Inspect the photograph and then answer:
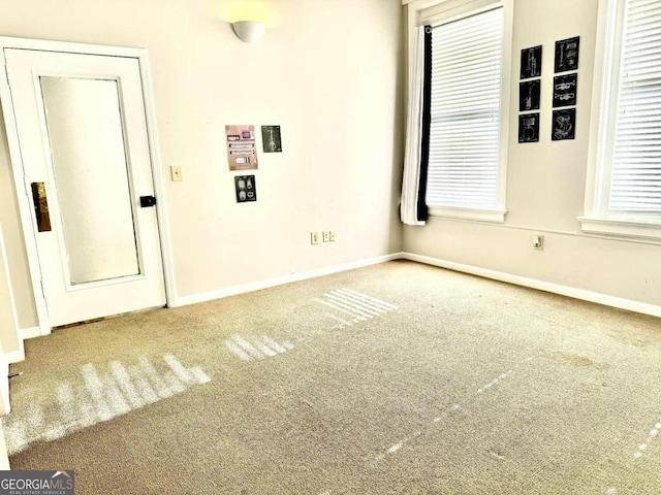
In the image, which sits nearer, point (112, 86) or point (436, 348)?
point (436, 348)

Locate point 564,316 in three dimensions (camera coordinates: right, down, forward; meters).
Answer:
(1.73, 0.51, 3.21)

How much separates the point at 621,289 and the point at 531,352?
1.24 metres

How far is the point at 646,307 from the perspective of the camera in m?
3.20

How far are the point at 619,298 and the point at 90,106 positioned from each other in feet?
13.9

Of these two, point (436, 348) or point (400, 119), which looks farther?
point (400, 119)

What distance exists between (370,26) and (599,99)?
7.56 ft

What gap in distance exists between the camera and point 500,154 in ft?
13.0

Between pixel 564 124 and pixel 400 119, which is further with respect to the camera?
pixel 400 119

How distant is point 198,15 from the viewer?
11.4 feet

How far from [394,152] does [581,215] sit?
208 centimetres

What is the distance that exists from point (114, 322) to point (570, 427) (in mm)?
3101

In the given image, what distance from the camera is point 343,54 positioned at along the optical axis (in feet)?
14.1

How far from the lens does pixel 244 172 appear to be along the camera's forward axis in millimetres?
3887

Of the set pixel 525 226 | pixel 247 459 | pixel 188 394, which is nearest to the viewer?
pixel 247 459

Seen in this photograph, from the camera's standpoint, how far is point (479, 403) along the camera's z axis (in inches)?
83.7

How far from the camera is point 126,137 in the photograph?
131 inches

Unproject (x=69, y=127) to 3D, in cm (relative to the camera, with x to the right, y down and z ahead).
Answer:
(-189, -87, 314)

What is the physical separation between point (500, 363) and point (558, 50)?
254 cm

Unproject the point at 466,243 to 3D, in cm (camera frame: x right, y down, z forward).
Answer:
(138, -4, 442)

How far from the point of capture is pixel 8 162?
292cm

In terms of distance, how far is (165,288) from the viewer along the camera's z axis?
3654 mm

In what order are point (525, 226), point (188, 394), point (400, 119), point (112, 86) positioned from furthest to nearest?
1. point (400, 119)
2. point (525, 226)
3. point (112, 86)
4. point (188, 394)
